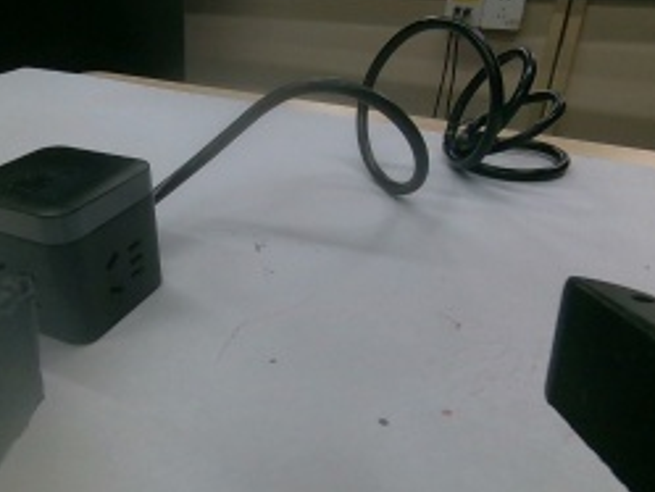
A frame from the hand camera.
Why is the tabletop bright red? It isn't red; it's whitish.
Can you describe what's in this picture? A dark cube-shaped power socket sits at the left of a pale, slightly marked tabletop, with a thick cord looping away from it toward the back. Dark gripper parts show at the lower left and right edges. Behind the table is a beige background with a white electrical fitting near the top.
Who is nearer to the camera, the spot at <627, 177> or the wall socket at <485, 9>? Answer in JSON. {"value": "spot at <627, 177>"}
From this vantage point, how far off is the black cube-shaped power socket at <59, 238>? I need it in inches. Answer in JSON. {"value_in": 7}
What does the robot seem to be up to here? It may be getting ready to handle the power cube or its cord, though no contact is visible yet.
distance camera the spot at <109, 353>
I need it in inches. Answer in JSON. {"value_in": 8}
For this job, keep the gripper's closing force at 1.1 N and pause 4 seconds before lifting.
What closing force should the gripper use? 1.1 N
